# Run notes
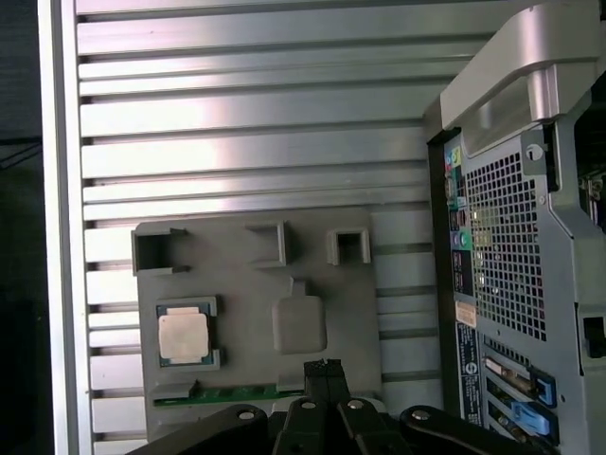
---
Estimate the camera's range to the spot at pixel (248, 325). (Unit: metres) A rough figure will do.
Estimated at 0.34 m.
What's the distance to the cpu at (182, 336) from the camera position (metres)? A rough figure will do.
The cpu at (182, 336) sits about 0.33 m away.
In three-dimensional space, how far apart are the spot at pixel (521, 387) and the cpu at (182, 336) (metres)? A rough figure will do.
Around 0.26 m.
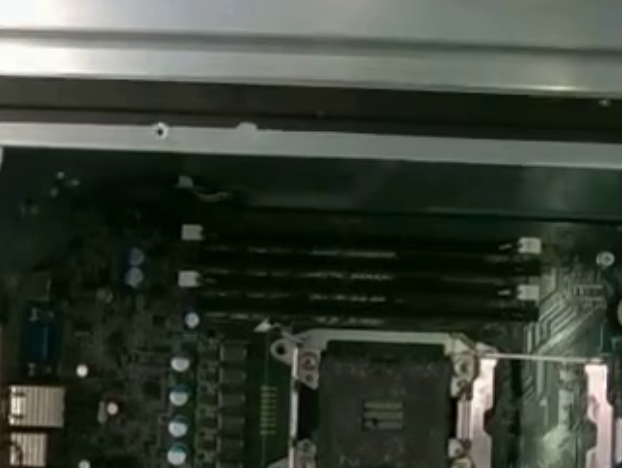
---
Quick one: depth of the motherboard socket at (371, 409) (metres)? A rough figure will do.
Approximately 0.34 m.
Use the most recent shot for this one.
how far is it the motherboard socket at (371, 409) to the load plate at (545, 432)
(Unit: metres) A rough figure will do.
About 0.08 m.
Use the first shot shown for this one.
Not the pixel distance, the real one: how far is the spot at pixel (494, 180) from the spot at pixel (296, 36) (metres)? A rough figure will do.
approx 0.23 m
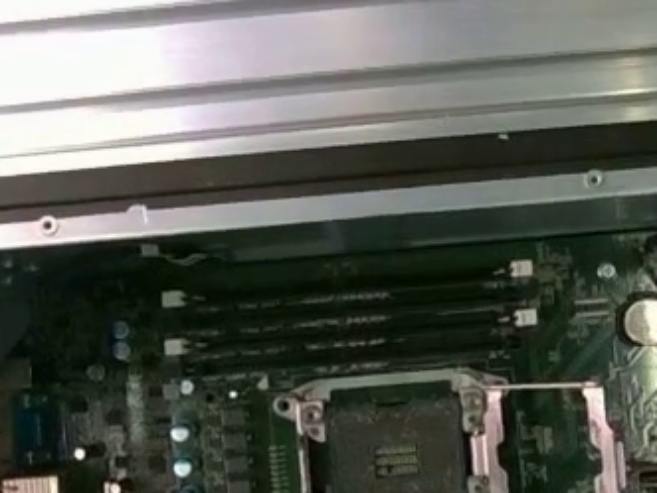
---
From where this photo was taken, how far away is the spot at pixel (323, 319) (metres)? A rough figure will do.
About 0.34 m.
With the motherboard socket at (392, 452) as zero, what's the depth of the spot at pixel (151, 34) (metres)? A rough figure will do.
by 0.06 m
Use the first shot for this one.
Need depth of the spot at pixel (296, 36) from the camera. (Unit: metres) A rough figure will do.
Looks like 0.36 m.
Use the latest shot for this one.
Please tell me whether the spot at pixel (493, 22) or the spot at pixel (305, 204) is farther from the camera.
The spot at pixel (493, 22) is the farther one.
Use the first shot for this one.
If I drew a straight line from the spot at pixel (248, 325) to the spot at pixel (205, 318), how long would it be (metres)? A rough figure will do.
The distance is about 0.04 m.
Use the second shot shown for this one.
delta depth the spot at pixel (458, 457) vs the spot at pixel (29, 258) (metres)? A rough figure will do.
Something like 0.05 m.
